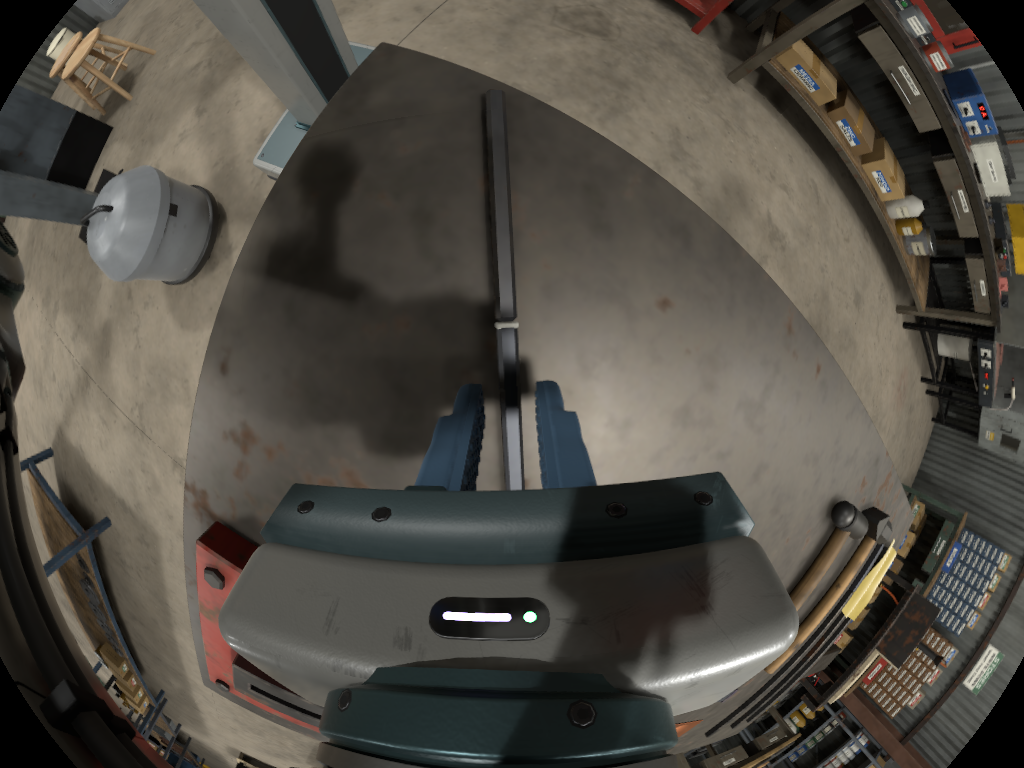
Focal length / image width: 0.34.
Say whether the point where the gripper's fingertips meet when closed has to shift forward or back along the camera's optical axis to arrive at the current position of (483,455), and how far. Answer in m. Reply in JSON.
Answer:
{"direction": "forward", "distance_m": 0.021}

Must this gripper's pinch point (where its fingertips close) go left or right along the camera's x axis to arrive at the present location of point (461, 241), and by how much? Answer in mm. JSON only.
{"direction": "left", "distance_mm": 24}

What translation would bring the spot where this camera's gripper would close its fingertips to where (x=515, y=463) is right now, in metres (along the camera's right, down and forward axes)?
(0.003, 0.033, 0.014)

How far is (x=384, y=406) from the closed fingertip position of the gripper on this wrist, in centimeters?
6.6

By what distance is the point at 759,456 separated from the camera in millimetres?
215

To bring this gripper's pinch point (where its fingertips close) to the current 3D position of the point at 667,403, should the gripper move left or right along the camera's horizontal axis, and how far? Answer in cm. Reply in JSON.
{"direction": "right", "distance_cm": 9.4}

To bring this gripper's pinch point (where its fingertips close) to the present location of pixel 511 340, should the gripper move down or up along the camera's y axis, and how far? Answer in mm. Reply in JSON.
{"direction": "up", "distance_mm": 29}

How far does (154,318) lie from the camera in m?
0.820

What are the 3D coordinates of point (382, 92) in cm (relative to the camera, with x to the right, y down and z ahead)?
(-7.2, -16.3, 13.8)

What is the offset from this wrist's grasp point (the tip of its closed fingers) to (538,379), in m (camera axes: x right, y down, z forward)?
(0.015, -0.010, 0.017)

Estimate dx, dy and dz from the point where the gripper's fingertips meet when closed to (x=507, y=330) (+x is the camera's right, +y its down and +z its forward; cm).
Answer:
(-0.1, -3.3, 0.0)

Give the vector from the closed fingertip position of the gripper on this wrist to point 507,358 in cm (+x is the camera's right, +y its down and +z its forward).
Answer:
(-0.1, -2.0, 0.3)

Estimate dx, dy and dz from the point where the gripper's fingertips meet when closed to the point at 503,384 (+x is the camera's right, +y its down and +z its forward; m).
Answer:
(-0.003, -0.008, 0.005)

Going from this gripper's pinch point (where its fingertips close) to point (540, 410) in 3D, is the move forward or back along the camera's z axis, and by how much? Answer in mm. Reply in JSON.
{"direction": "back", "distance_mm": 30}

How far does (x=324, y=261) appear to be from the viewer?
0.506 feet

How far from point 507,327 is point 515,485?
0.269 feet

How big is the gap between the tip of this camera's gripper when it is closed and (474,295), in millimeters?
55

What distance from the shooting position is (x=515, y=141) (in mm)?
155
